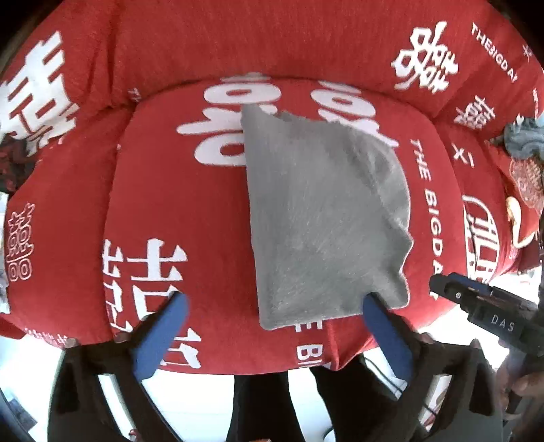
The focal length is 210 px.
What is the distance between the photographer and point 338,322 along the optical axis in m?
0.28

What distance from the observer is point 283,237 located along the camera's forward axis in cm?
23.4

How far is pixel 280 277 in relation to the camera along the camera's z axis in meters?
0.23

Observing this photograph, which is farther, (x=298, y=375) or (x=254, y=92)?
(x=298, y=375)

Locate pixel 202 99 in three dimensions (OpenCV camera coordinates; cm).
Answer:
(-13.0, -24.6, 31.5)

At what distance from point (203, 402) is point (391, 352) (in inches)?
43.39

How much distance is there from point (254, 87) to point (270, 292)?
362 millimetres

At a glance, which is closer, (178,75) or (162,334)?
(162,334)

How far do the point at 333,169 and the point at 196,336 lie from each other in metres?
0.30

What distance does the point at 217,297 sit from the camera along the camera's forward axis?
0.26 meters

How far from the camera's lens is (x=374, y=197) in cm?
24.9

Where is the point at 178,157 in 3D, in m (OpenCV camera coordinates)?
(-0.149, -0.117, 0.289)

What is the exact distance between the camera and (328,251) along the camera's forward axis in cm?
23.7

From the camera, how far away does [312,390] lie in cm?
76.8

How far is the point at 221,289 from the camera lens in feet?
0.86

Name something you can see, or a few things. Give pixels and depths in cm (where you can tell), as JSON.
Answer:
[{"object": "soft grey plush cloth", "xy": [323, 218], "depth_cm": 24.0}, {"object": "sofa", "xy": [255, 41]}]

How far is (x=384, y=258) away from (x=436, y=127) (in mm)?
489
